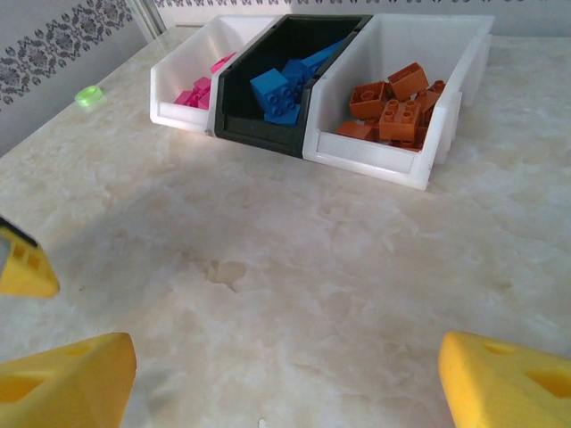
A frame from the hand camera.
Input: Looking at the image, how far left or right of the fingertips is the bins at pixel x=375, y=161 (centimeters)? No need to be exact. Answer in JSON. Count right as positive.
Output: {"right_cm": 8}
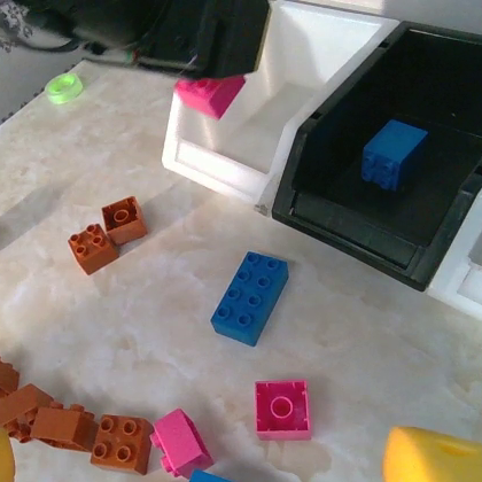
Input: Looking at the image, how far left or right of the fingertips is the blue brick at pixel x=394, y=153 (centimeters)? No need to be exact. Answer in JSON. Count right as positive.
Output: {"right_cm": 15}
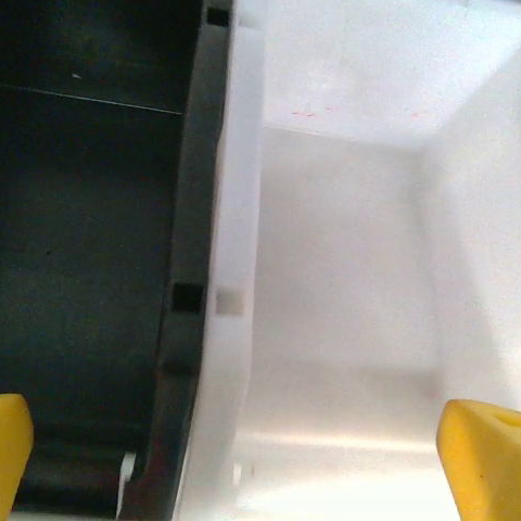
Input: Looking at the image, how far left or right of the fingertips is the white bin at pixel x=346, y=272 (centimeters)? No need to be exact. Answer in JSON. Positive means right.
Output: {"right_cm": 5}
